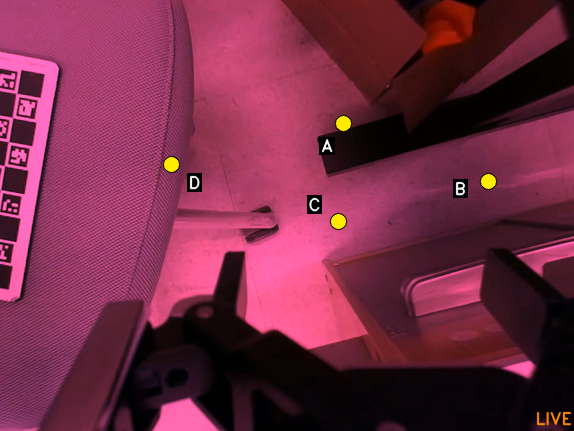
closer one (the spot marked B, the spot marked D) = the spot marked D
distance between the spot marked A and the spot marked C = 0.189 metres
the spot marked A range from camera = 0.843 metres
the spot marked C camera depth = 0.853 metres
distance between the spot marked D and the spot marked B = 0.677 metres
